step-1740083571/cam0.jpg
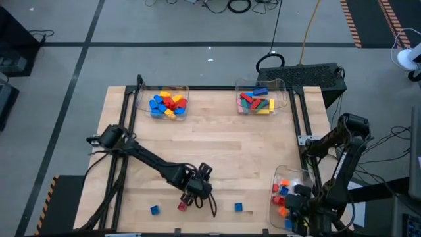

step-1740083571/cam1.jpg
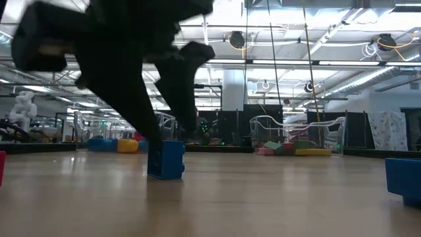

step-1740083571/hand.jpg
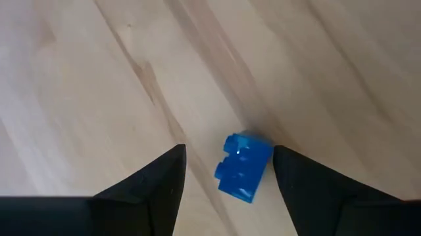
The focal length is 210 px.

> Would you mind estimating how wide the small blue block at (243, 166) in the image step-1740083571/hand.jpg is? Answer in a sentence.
The real width of the small blue block at (243, 166) in the image step-1740083571/hand.jpg is roughly 2.3 cm.
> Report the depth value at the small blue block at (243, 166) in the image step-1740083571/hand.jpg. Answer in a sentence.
The z-distance from the camera to the small blue block at (243, 166) in the image step-1740083571/hand.jpg is 11.7 cm.
